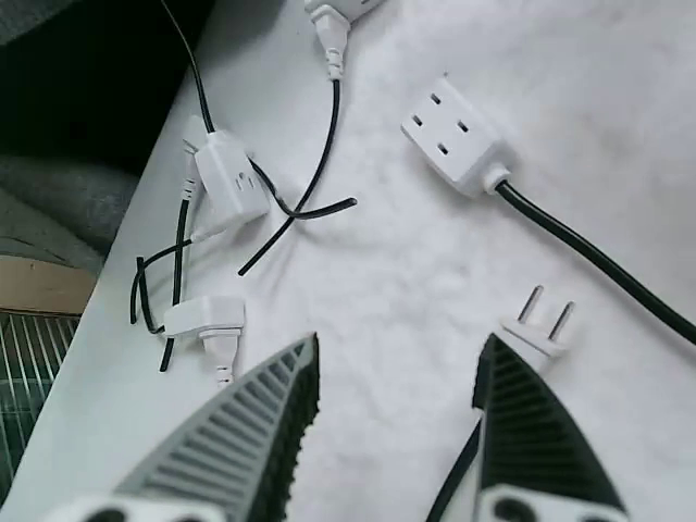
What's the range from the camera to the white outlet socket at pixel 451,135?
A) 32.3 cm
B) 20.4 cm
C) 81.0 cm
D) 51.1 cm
B
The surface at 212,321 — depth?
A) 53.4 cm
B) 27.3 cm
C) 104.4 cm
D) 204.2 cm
B
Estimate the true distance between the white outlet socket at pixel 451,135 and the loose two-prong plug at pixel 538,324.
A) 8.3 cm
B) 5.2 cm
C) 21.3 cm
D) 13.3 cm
A
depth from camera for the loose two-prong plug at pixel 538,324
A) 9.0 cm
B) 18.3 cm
B
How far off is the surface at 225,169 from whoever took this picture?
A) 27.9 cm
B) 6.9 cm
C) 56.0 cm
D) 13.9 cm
A
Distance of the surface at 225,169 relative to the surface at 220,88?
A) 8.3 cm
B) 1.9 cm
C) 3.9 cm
A
